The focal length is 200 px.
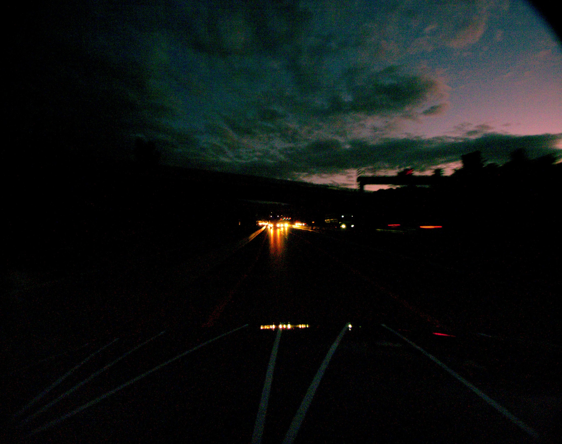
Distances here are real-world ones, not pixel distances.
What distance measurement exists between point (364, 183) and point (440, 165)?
910 centimetres

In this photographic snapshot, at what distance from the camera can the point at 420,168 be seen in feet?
75.2

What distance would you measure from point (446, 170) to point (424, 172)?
2.70 meters

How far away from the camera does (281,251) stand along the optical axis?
11251 mm

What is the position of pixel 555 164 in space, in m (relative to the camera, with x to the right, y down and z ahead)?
(39.29, -8.56, 28.34)

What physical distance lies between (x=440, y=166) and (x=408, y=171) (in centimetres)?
393

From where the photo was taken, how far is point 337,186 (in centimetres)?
3755

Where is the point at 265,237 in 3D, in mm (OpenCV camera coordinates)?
(-1829, 1444, 22037)

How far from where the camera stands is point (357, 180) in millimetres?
24089

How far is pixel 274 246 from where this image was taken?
44.2 ft

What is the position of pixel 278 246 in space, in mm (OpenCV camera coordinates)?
(-220, 1532, 13473)

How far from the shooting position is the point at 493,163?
45.9m

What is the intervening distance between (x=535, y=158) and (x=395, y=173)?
25.5 metres

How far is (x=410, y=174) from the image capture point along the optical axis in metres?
23.2

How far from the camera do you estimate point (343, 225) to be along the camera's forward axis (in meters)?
43.8

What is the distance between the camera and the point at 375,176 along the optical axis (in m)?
23.5
